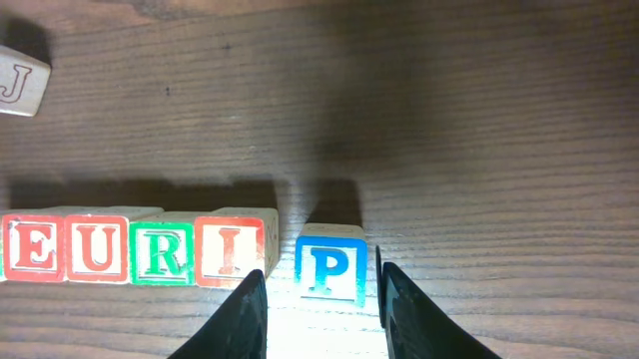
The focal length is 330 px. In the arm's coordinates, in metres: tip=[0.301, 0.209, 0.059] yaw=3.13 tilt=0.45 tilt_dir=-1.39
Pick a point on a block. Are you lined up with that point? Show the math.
Block: pixel (331, 249)
Spot straight below the gripper: (325, 265)
Offset right in the picture ≈ 0.003 m
Offset up in the picture ≈ 0.007 m
Picture right, in the arm's axes = (cos(yaw), sin(yaw)) = (cos(3.13), sin(3.13)) = (-1.000, 0.012)
Picture up, in the arm's axes = (-sin(yaw), cos(yaw)) = (-0.012, -1.000)
Move = offset right · picture right + offset up · picture up = 0.003 · (-1.000, 0.012) + 0.007 · (-0.012, -1.000) = (-0.003, -0.007) m
Target = tip + move = (0.301, 0.209) + (-0.003, -0.007) = (0.298, 0.202) m
Distance to move = √((-0.003)² + (-0.007)²) = 0.008 m
Lined up (within 0.02 m)? 0.008 < 0.02, so yes
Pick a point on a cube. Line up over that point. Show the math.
Cube: pixel (96, 228)
Spot straight below the gripper: (325, 265)
Offset right in the picture ≈ -0.100 m
Offset up in the picture ≈ 0.014 m
Picture right, in the arm's axes = (cos(yaw), sin(yaw)) = (cos(3.13), sin(3.13)) = (-1.000, 0.012)
Picture up, in the arm's axes = (-sin(yaw), cos(yaw)) = (-0.012, -1.000)
Move = offset right · picture right + offset up · picture up = -0.100 · (-1.000, 0.012) + 0.014 · (-0.012, -1.000) = (0.100, -0.015) m
Target = tip + move = (0.301, 0.209) + (0.100, -0.015) = (0.401, 0.194) m
Distance to move = √(0.100² + (-0.015)²) = 0.101 m
Lined up before moving (within 0.02 m)? 0.101 ≥ 0.02, so no
